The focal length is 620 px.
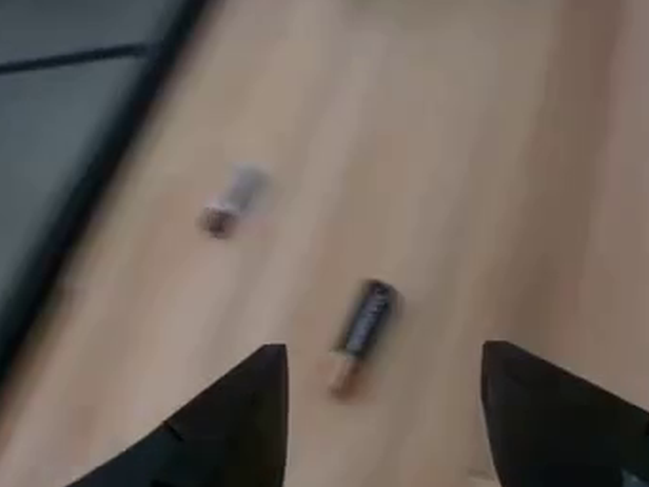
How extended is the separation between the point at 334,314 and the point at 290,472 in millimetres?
66

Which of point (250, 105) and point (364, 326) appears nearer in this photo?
point (364, 326)

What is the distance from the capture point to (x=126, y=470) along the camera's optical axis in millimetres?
62

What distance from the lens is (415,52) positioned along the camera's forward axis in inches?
12.85

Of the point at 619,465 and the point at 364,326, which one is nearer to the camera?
the point at 619,465

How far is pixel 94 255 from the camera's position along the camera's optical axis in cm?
35.2

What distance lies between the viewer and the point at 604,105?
0.259 meters

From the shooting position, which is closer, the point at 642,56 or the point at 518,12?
the point at 642,56

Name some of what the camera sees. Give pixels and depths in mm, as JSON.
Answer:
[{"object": "stray", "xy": [360, 331], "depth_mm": 246}]

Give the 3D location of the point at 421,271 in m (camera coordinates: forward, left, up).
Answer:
(0.254, -0.040, -0.012)

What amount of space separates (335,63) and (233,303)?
5.95 inches

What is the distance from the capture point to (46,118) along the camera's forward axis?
88.10 inches

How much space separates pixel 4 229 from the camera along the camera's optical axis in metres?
1.972

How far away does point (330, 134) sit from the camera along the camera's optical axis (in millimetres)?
322

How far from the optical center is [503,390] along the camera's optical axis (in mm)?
93

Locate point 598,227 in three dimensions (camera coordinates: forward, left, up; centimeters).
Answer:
(23.1, -10.3, 0.6)

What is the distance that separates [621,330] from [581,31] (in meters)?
0.150

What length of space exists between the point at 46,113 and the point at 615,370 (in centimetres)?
240.2
